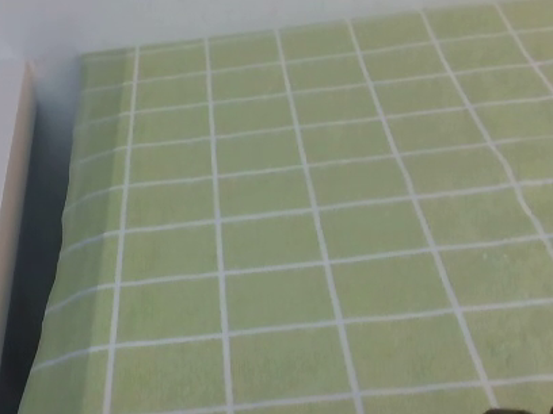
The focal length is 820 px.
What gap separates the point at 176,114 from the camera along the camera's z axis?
539mm

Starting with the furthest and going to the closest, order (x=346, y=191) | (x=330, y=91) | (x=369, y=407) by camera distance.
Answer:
1. (x=330, y=91)
2. (x=346, y=191)
3. (x=369, y=407)

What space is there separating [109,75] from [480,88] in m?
0.255

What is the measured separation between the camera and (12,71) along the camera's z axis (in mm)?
609

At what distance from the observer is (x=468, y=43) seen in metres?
0.584

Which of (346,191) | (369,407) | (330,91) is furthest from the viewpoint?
(330,91)

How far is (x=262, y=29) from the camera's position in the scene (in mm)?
623

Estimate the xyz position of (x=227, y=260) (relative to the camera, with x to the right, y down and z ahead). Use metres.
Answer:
(-0.025, 0.028, 0.421)

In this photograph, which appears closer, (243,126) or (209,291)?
(209,291)

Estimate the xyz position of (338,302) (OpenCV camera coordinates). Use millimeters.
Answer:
(30, 46, 393)

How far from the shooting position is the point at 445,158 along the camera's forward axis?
1.563ft

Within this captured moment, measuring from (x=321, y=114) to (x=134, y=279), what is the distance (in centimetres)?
17.8

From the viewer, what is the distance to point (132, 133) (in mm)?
524

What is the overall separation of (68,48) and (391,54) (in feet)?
0.775

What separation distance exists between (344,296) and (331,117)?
161mm

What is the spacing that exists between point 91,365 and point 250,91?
0.248m

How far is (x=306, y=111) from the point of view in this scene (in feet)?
1.740

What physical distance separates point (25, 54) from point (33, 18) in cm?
3.0

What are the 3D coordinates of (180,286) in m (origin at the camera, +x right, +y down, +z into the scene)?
(-0.048, 0.040, 0.409)

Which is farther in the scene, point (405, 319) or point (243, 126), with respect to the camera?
point (243, 126)

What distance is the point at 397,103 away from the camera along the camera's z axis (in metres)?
0.530

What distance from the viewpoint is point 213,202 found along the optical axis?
460mm

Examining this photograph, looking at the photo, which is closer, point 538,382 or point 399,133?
point 538,382
